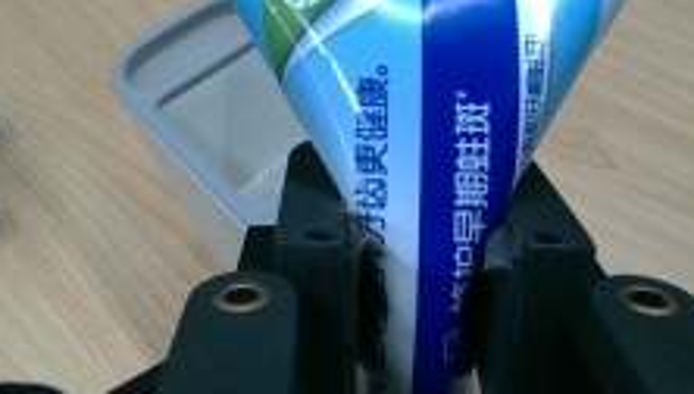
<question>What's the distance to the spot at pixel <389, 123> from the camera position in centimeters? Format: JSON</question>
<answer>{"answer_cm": 7.8}</answer>
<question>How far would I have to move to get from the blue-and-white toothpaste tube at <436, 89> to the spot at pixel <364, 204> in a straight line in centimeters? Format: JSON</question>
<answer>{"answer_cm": 1.7}</answer>
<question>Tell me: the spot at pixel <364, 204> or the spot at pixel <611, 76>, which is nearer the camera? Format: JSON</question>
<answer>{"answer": "spot at pixel <364, 204>"}</answer>
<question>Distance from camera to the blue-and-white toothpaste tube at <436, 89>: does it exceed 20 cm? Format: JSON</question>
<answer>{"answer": false}</answer>
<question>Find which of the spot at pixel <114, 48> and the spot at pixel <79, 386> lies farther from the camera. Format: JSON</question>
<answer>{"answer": "spot at pixel <114, 48>"}</answer>
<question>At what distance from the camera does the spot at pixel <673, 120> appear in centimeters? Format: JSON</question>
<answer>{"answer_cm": 35.9}</answer>
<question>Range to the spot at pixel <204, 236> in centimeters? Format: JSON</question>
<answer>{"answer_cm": 32.6}</answer>
